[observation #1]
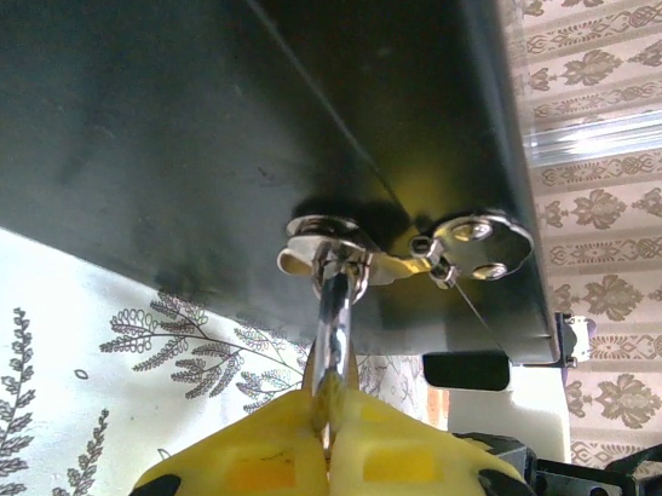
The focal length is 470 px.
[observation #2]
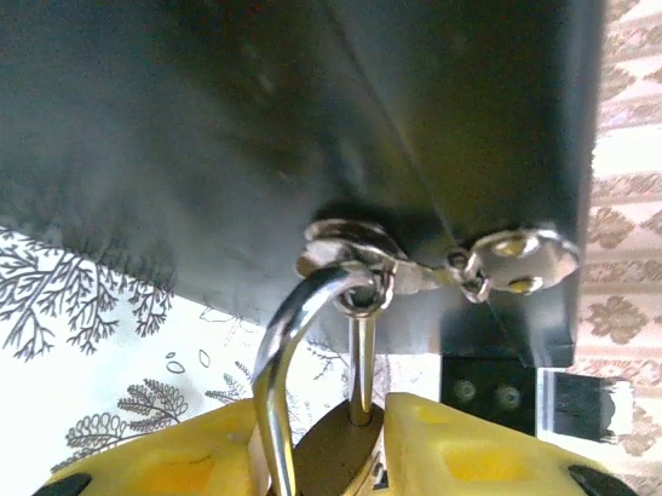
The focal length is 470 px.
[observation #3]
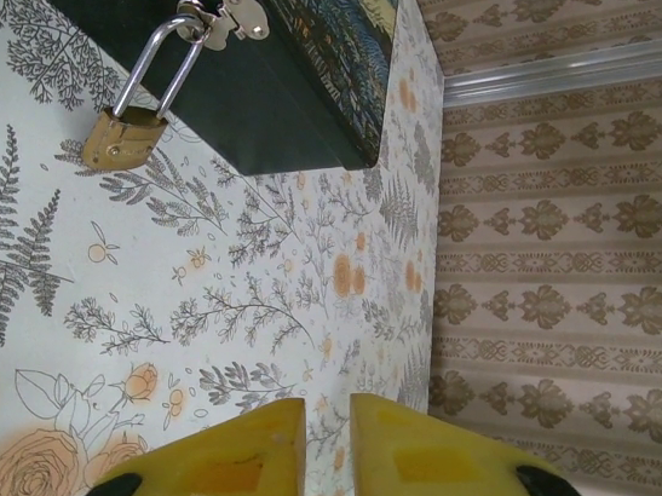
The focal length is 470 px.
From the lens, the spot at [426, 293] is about 70 cm away.
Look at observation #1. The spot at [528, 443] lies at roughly 19 cm from the camera.
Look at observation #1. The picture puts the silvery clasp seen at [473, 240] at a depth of 8 cm.
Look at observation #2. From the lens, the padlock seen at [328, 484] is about 8 cm away.
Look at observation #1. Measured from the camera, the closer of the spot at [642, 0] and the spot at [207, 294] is the spot at [207, 294].
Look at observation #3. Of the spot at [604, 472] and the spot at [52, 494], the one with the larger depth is the spot at [604, 472].
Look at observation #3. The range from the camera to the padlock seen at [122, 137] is 19 cm.
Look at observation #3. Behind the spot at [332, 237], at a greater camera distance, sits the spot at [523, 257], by 35 cm.
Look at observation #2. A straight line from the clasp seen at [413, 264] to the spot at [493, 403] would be 13 cm long.
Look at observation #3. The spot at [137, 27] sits 19 cm from the camera.
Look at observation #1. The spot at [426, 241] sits 8 cm from the camera.
